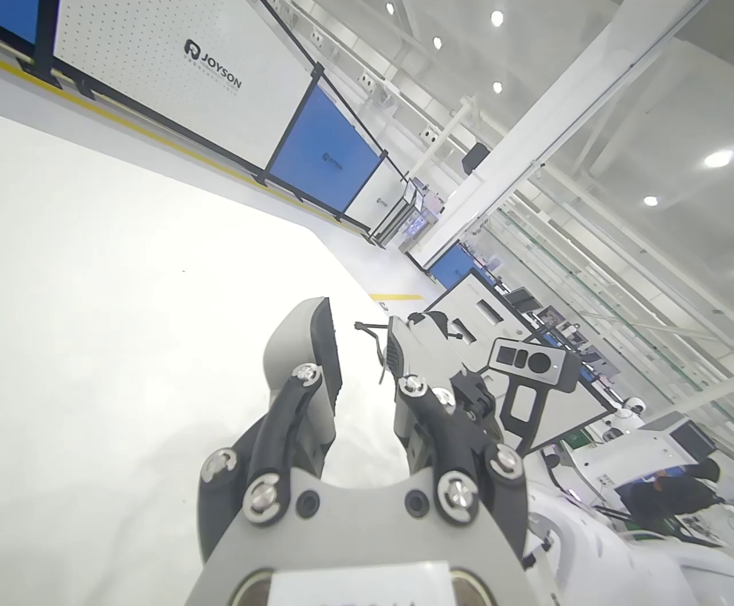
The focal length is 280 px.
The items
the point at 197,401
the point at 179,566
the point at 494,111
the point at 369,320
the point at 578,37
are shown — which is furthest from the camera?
the point at 494,111

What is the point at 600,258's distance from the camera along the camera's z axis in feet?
14.262

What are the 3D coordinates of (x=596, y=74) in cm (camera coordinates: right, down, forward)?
(188.3, -197.3, 198.1)

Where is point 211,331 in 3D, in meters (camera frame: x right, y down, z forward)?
(-0.155, 0.013, 0.270)

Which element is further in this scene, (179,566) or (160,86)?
(160,86)

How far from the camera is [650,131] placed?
2528mm

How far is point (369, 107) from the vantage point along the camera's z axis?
14.816 feet

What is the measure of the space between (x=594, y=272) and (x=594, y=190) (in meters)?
1.389

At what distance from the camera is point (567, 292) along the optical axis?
4.611 metres

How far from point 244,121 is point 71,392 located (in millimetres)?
2389

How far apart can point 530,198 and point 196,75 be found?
497.0 cm

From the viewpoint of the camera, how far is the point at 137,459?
0.536ft

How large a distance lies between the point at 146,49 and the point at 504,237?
505.8 centimetres

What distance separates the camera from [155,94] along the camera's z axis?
1.492 m

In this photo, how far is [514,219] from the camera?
4.662 m

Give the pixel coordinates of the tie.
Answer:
[370,329]

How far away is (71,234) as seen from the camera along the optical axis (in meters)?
0.226

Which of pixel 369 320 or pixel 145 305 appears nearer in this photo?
pixel 145 305
